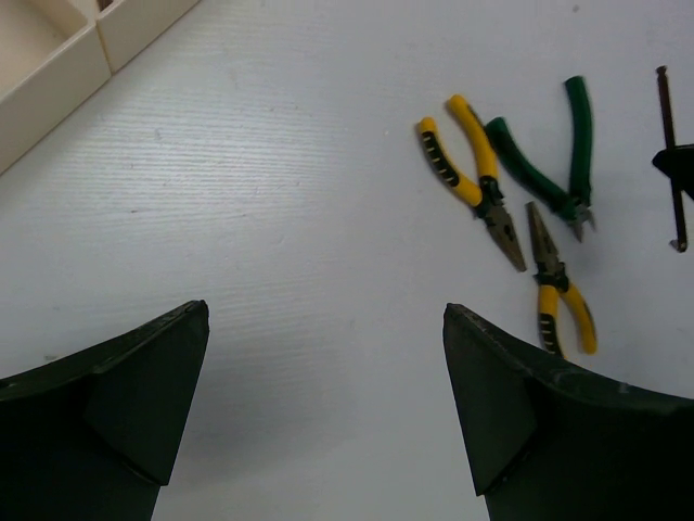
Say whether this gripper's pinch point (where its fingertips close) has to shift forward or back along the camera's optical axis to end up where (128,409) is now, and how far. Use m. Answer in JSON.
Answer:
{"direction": "back", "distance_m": 0.053}

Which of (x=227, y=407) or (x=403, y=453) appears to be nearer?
(x=227, y=407)

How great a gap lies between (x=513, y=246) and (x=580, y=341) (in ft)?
0.44

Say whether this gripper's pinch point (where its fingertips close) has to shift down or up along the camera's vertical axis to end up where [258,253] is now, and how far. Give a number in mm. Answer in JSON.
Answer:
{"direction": "up", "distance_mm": 25}

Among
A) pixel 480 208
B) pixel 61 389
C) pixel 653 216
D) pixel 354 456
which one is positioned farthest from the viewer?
pixel 653 216

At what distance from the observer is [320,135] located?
12.43 inches

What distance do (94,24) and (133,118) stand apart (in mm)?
76

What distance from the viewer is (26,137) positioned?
23.0 cm

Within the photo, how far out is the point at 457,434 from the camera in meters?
0.37

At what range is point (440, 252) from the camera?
0.36 m

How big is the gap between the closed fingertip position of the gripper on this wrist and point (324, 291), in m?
0.17

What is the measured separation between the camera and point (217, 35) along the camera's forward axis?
0.938 feet

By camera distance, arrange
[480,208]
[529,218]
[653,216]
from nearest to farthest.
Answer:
[480,208] < [529,218] < [653,216]

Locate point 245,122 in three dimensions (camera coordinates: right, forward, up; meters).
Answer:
(-0.065, 0.295, 0.099)

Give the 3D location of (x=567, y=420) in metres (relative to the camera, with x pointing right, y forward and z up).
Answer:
(0.036, 0.066, -0.025)

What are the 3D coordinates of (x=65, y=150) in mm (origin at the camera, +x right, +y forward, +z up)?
(-166, 256, 69)

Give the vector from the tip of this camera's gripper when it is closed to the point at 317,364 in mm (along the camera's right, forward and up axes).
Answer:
(-11, 172, -58)

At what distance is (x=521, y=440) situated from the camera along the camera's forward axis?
8.4 cm

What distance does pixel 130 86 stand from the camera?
26.7cm

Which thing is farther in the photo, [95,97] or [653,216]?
[653,216]

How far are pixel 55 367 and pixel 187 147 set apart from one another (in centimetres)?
22.1

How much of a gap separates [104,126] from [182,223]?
0.07 meters

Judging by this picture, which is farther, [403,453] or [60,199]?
[403,453]

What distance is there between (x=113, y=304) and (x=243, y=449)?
13.5cm

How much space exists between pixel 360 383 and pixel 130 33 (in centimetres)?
27.8

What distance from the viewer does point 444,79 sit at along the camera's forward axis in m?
0.35

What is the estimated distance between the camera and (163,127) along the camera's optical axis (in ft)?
0.90
